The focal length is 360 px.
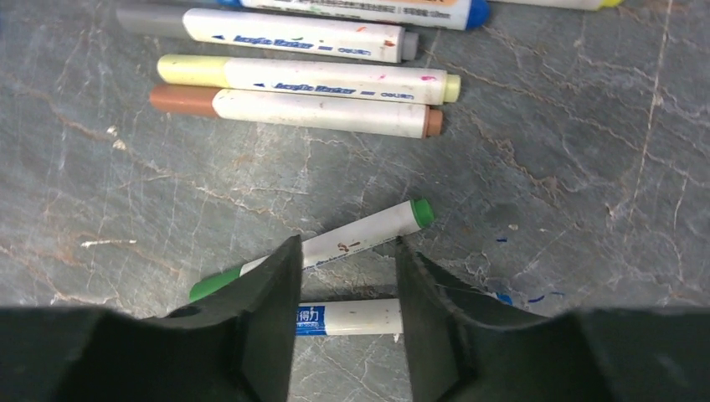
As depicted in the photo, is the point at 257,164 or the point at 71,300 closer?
the point at 257,164

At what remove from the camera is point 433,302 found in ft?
0.262

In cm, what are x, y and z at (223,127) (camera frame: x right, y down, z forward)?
(-5.8, -3.3, 16.2)

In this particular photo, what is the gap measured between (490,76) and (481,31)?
0.017m

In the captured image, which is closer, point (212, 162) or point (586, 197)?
point (586, 197)

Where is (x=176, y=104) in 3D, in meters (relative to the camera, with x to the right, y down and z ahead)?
(-0.075, -0.042, 0.153)

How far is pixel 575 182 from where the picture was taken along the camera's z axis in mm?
144

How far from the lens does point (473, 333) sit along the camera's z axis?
50 millimetres

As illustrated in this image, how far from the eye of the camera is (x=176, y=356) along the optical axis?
0.148ft

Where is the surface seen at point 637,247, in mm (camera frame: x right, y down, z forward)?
(116, 18, 146)

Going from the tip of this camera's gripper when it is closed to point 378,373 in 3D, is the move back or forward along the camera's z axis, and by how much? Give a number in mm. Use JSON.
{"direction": "forward", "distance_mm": 30}

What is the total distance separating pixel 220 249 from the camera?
0.583ft

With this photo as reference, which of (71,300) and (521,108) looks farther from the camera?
(71,300)

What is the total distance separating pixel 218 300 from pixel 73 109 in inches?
6.03

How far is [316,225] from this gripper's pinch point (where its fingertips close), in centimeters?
2.4

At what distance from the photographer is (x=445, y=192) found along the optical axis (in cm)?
15.3

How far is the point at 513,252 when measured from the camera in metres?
0.155

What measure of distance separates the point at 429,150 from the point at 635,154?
0.078m

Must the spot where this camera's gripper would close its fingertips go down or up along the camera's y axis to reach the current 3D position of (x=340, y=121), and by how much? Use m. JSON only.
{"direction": "up", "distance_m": 0.049}

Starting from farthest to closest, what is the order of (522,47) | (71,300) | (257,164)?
(71,300)
(257,164)
(522,47)

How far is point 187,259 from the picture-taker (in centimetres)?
18.2

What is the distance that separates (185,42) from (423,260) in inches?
5.34

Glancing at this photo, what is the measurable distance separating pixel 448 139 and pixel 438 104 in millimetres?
15

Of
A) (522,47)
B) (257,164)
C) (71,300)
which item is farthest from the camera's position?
(71,300)

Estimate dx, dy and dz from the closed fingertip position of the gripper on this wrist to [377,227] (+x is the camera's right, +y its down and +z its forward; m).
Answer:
(0.012, -0.006, 0.011)

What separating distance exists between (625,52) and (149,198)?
212 millimetres

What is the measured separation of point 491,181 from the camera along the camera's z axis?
0.149 metres
